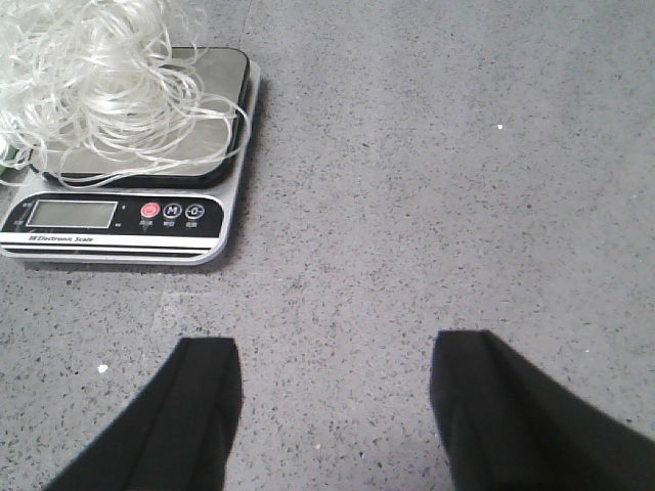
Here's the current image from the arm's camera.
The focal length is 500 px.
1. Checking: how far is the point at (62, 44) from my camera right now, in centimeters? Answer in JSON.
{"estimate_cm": 33.6}
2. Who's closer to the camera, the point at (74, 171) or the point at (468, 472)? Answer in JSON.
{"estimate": "point at (468, 472)"}
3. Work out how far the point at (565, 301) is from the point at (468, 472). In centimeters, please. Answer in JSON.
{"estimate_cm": 25.4}
